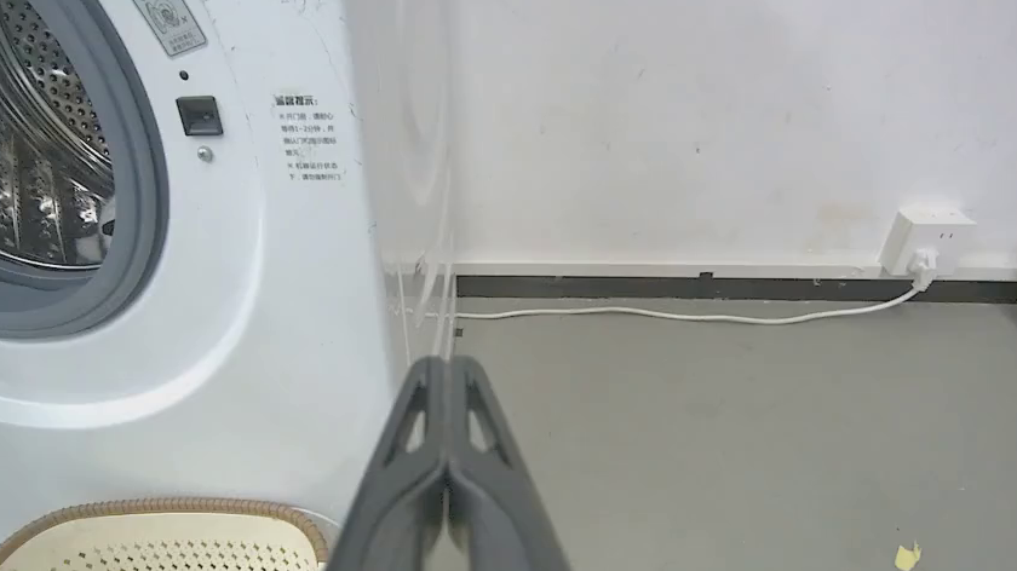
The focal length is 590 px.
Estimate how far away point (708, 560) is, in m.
0.611
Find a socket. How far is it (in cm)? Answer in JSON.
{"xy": [932, 228], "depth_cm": 80.9}
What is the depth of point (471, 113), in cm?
80.8
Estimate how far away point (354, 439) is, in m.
0.456
